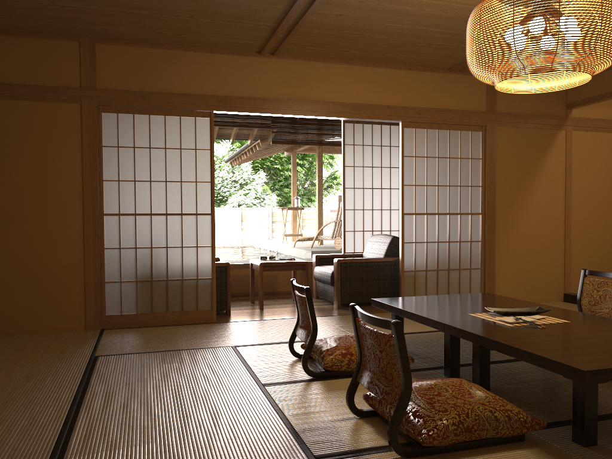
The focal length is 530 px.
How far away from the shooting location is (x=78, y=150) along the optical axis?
4.50 meters

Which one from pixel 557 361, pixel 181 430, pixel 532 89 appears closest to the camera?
pixel 557 361

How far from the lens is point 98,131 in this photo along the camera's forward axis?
4.56 meters

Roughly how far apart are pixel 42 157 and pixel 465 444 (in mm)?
3947

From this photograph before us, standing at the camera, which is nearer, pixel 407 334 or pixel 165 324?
pixel 407 334

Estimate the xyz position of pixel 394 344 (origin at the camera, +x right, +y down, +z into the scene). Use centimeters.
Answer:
(35, 41, 210)

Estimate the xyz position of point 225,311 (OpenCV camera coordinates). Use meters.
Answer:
(-0.81, 0.72, 5.36)

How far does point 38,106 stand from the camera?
4.40 meters

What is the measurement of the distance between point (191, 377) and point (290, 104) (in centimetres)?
284

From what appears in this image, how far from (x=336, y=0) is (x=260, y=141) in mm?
4717

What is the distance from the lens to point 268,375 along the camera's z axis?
321 cm

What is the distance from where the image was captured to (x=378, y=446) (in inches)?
86.4

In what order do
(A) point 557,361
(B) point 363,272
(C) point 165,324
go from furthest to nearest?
(B) point 363,272, (C) point 165,324, (A) point 557,361

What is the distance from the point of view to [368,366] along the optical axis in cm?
237

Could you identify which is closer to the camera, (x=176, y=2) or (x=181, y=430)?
(x=181, y=430)

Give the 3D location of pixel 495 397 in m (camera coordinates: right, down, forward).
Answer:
(0.83, 0.69, 2.33)

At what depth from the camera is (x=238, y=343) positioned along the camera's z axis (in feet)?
13.3

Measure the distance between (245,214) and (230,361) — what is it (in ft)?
30.9

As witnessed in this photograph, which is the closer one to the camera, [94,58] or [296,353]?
[296,353]

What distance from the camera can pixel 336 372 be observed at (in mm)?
3168

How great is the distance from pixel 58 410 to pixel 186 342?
1513 millimetres

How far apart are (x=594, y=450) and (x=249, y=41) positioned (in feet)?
13.0

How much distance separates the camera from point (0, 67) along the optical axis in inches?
170
